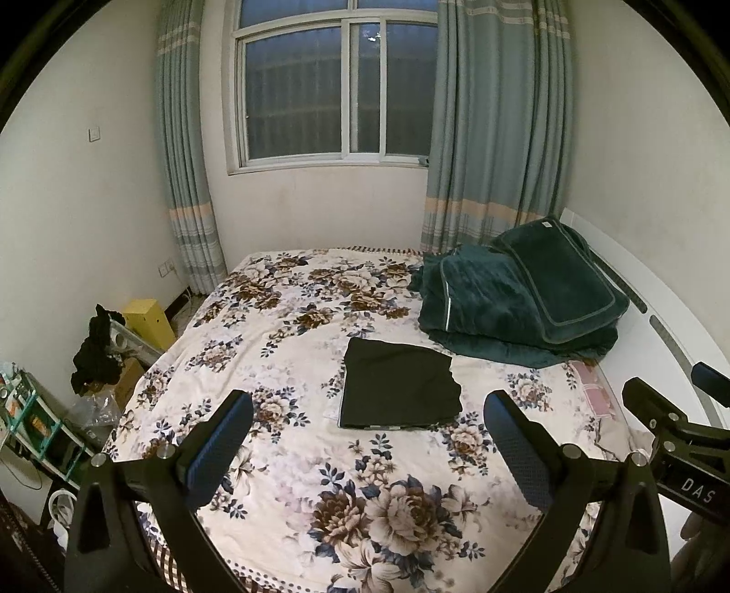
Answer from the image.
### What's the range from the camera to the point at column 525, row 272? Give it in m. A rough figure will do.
1.0 metres

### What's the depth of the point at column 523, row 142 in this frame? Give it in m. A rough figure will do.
1.3 metres

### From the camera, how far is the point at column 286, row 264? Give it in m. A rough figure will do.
1.5 metres

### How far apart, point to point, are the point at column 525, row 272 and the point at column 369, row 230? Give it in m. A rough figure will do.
1.1 metres

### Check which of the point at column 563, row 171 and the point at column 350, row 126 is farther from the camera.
the point at column 350, row 126

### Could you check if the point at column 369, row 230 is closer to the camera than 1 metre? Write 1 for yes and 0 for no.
0

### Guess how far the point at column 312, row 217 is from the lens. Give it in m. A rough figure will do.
1.9 metres

